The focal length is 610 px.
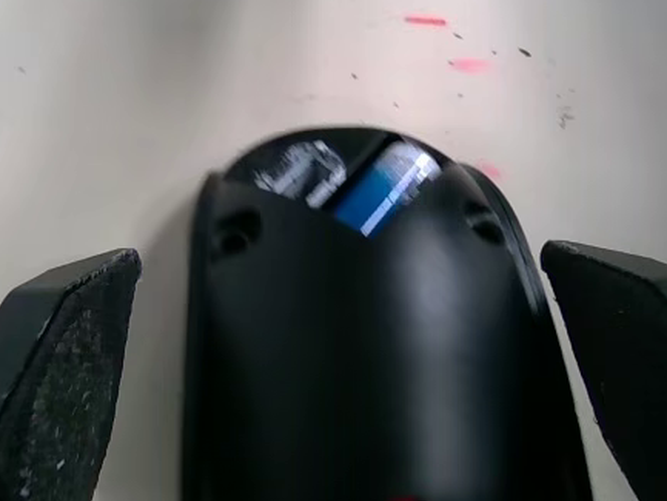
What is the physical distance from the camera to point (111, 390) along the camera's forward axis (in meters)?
0.088

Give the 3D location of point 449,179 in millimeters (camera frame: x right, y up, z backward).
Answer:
(22, 14, -117)

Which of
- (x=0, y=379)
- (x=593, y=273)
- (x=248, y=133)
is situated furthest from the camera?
(x=248, y=133)

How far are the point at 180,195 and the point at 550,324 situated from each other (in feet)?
0.247

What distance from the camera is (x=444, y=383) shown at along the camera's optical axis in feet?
0.315

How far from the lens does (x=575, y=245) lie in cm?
10.4

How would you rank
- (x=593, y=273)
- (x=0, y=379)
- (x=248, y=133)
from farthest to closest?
(x=248, y=133)
(x=593, y=273)
(x=0, y=379)

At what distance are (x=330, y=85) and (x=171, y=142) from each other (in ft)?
0.133

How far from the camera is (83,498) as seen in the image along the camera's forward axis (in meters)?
0.076

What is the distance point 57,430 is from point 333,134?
0.076 m

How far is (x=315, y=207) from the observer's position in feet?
0.358

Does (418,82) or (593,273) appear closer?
(593,273)

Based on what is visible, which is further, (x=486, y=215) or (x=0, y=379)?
(x=486, y=215)

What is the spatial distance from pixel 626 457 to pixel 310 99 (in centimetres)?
9.5

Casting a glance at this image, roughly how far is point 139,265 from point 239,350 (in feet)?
0.083

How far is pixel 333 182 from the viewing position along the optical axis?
11.3cm

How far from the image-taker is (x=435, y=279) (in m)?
0.104

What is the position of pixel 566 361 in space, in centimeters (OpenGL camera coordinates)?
(4.4, -2.1, -12.0)

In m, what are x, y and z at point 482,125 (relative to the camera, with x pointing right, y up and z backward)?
(0.034, 0.029, -0.142)

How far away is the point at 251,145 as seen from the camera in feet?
0.436

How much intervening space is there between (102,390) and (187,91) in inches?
3.16

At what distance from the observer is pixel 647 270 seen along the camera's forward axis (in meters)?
0.081
